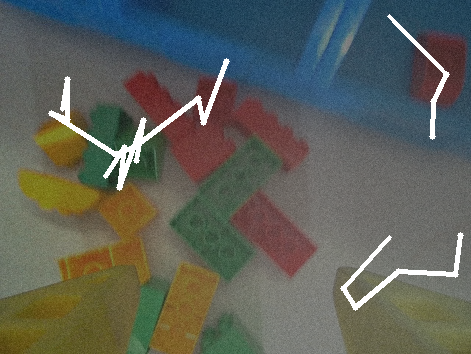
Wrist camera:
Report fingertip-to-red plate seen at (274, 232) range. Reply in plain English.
The straight-line distance between the gripper tips and the red plate seen at (274, 232) is 13.0 cm.

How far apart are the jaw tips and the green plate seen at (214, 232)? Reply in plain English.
The Euclidean distance from the gripper fingertips to the green plate seen at (214, 232) is 12.7 cm.

